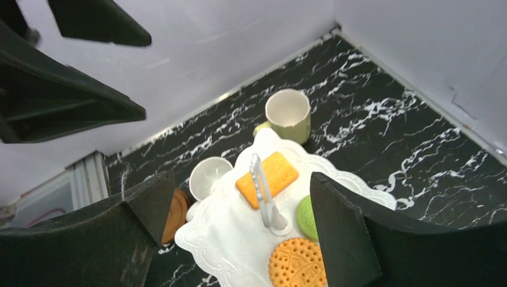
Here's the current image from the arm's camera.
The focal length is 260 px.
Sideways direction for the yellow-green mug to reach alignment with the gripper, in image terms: left.
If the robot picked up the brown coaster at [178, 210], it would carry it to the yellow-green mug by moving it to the right in the frame.
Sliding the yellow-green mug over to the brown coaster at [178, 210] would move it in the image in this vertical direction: down.
